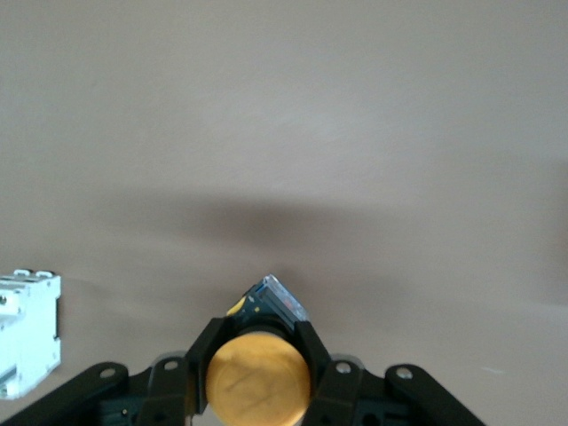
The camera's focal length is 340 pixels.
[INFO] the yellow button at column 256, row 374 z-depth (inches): 4.8
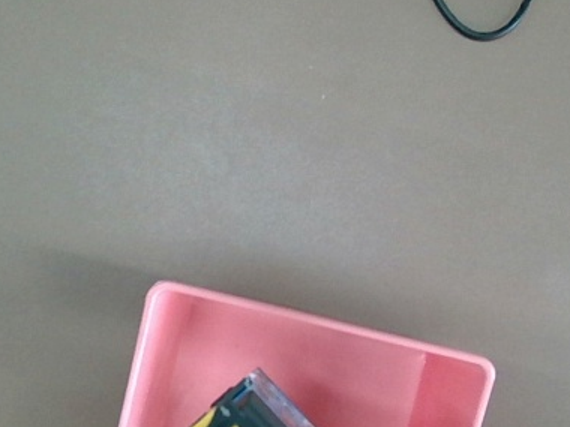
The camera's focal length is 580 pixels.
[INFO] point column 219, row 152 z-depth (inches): 11.9
